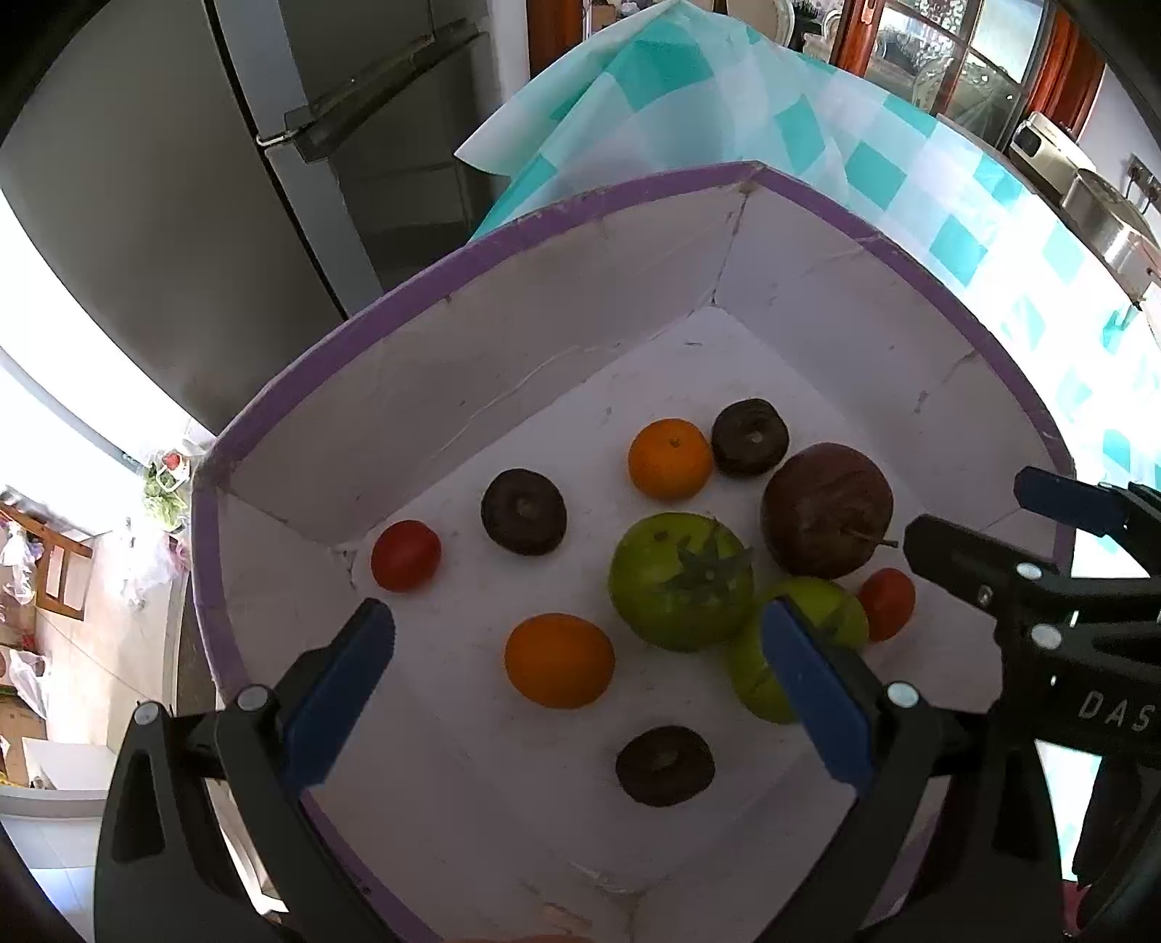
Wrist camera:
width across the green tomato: 5.8 centimeters
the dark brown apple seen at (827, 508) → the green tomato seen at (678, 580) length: 7.4 centimeters
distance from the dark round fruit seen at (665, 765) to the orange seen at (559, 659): 6.6 centimeters
